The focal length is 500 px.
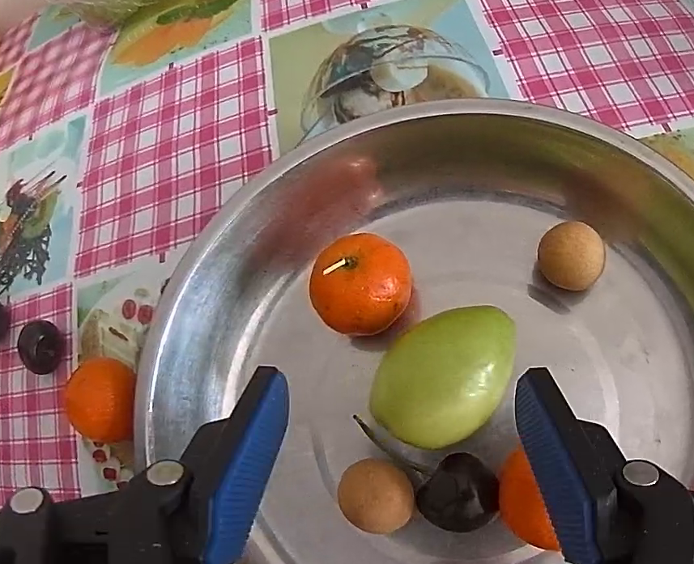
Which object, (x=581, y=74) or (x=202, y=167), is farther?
(x=202, y=167)

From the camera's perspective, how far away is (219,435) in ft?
0.303

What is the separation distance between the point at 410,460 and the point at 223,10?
28.5 centimetres

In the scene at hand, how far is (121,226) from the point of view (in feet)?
0.808

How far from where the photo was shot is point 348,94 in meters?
0.236

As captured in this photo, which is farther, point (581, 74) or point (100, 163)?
point (100, 163)

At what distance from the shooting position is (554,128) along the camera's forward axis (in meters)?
0.169

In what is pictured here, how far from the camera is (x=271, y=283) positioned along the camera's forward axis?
0.203 m

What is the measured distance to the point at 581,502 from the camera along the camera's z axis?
68 mm

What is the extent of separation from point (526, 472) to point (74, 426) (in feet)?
0.588

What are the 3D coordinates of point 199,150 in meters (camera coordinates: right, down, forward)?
(-0.079, -0.067, 0.248)

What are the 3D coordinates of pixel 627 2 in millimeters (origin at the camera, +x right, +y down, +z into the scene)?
(156, -158, 216)

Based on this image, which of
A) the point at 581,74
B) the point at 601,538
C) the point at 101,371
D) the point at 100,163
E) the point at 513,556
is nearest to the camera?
the point at 601,538

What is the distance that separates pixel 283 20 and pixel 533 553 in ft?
0.973

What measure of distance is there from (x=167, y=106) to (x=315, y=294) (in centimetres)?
16.9

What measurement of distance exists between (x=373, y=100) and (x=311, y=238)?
80 mm

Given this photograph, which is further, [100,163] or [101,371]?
[100,163]

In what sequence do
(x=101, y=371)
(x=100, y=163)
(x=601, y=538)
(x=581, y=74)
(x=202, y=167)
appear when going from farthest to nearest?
(x=100, y=163), (x=202, y=167), (x=581, y=74), (x=101, y=371), (x=601, y=538)

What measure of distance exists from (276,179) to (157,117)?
0.127m

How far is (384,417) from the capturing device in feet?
0.517

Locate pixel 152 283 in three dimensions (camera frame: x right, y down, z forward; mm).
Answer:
(-94, 2, 228)

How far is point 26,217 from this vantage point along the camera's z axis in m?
0.273

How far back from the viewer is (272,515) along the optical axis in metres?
0.179
